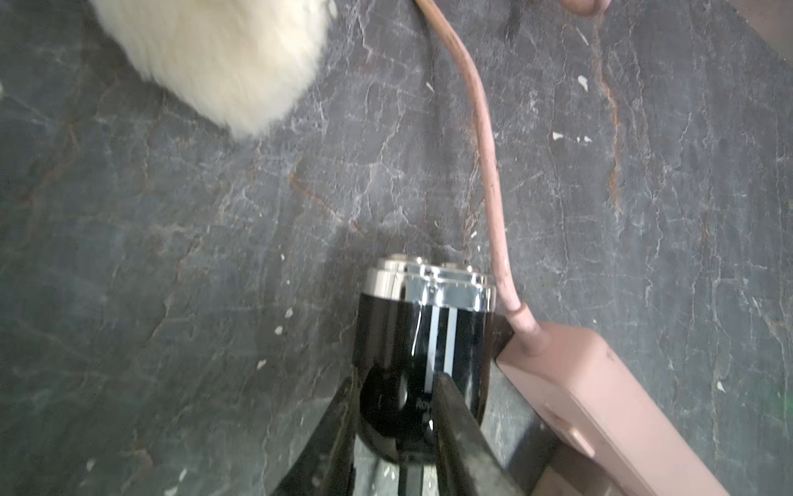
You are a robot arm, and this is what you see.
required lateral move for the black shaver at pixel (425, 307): Right
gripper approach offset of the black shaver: 0.9 cm
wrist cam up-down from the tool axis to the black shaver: 2.8 cm up
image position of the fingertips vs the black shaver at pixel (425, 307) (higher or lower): Lower
